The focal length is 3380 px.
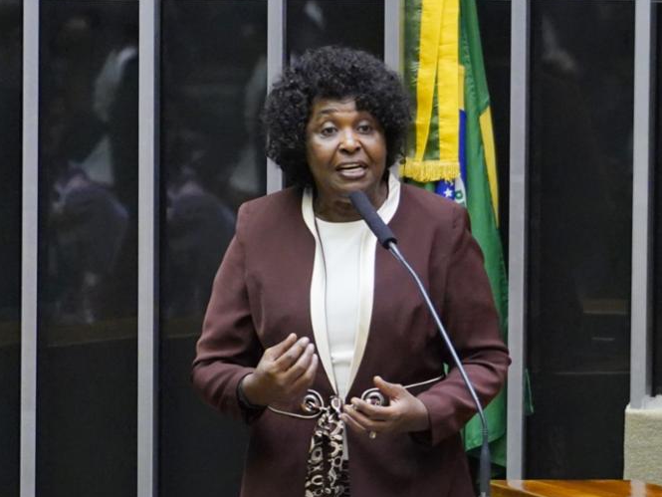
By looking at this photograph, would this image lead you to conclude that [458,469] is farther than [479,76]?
No

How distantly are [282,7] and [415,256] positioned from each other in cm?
433

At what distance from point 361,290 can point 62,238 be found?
4.76m

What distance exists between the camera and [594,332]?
10455mm

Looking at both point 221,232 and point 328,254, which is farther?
point 221,232

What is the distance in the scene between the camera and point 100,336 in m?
11.1

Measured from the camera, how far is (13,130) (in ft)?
36.5

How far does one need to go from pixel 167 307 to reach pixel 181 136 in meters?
0.56

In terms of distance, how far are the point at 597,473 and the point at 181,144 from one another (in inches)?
69.6

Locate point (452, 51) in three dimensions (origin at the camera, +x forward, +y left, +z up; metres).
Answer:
(9.63, -0.35, 0.56)

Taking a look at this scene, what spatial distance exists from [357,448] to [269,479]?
0.68ft

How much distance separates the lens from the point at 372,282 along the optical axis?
21.2 feet

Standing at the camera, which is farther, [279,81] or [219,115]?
[219,115]

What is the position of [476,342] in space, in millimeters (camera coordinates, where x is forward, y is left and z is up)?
(6568, -283, -182)

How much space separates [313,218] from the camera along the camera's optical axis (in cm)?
670

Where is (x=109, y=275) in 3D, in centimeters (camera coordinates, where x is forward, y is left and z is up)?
(1107, 73, -9)

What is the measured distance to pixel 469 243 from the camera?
21.9 feet

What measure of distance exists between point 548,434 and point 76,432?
162 cm

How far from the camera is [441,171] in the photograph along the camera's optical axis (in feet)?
31.1

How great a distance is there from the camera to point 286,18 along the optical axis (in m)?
10.9

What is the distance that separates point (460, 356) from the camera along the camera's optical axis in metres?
6.62
